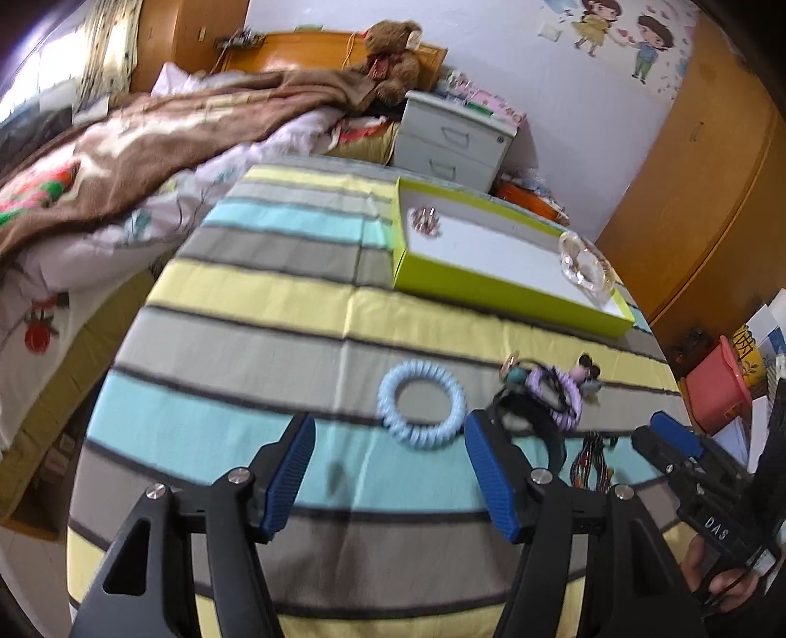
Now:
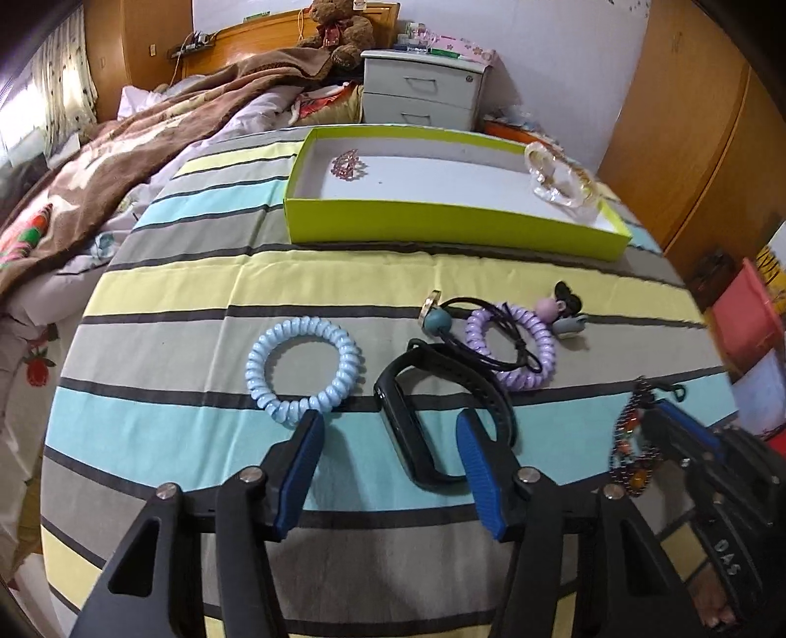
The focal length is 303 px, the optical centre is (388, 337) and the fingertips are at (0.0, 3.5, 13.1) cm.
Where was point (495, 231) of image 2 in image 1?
[541, 307]
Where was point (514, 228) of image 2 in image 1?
[554, 307]
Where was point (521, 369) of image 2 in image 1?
[563, 414]
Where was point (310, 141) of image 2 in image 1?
[399, 191]
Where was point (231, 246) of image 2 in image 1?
[336, 274]
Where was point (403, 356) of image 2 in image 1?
[500, 399]
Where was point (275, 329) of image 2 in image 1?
[402, 367]
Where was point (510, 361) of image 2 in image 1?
[557, 409]
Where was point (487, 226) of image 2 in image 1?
[536, 302]
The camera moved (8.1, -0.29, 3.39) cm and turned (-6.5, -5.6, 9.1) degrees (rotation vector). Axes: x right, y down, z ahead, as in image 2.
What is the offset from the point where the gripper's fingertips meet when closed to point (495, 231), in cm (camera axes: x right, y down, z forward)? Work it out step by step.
In image 1: (541, 307)
Lens distortion: too large to triangulate
Estimated depth ≈ 18.4 cm
Right of the camera ≈ 7.1 cm
Down from the camera ≈ -7.1 cm
From the fingertips = (right, down, depth) - fingertips = (7.1, -7.1, 18.4) - (0.0, 3.5, 13.1) = (7.1, -10.6, 5.3) cm
Is that point where the fingertips would close? no
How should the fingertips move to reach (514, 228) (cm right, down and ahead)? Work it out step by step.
In image 1: (554, 307)
Lens distortion: too large to triangulate
Estimated depth ≈ 18.2 cm
Right of the camera ≈ 8.5 cm
Down from the camera ≈ -7.4 cm
From the fingertips = (right, down, depth) - fingertips = (8.5, -7.4, 18.2) - (0.0, 3.5, 13.1) = (8.5, -10.9, 5.1) cm
Is that point where the fingertips would close? no
